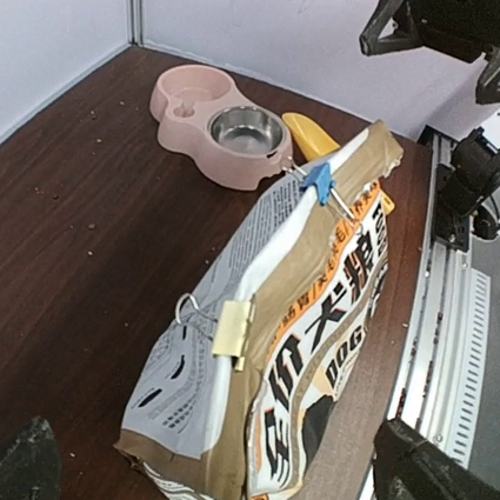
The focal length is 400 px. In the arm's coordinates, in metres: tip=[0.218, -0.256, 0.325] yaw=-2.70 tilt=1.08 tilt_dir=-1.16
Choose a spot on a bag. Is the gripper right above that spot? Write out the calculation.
Bag: pixel (242, 379)
Where the gripper would land: (207, 465)
Gap right in the image ≈ 0.013 m
Gap up in the image ≈ 0.035 m
Image right, in the arm's axes = (cos(yaw), sin(yaw)) = (cos(-2.70), sin(-2.70)) = (-0.904, -0.427)
Image up, in the arm's axes = (-sin(yaw), cos(yaw)) = (0.427, -0.904)
Move = gap right × image right + gap up × image up = 0.013 × (-0.904, -0.427) + 0.035 × (0.427, -0.904) = (0.003, -0.037) m
Target = tip + move = (0.218, -0.256) + (0.003, -0.037) = (0.221, -0.293) m
Length of the move = √(0.003² + (-0.037)²) = 0.037 m
Lined up (within 0.02 m)? 0.037 ≥ 0.02, so no
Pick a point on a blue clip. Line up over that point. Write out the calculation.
Blue clip: pixel (318, 177)
Where the gripper would land: (207, 465)
Gap right in the image ≈ 0.059 m
Gap up in the image ≈ 0.147 m
Image right, in the arm's axes = (cos(yaw), sin(yaw)) = (cos(-2.70), sin(-2.70)) = (-0.904, -0.427)
Image up, in the arm's axes = (-sin(yaw), cos(yaw)) = (0.427, -0.904)
Move = gap right × image right + gap up × image up = 0.059 × (-0.904, -0.427) + 0.147 × (0.427, -0.904) = (0.009, -0.158) m
Target = tip + move = (0.218, -0.256) + (0.009, -0.158) = (0.227, -0.414) m
Length of the move = √(0.009² + (-0.158)²) = 0.158 m
Lined up before moving (within 0.02 m)? 0.158 ≥ 0.02, so no
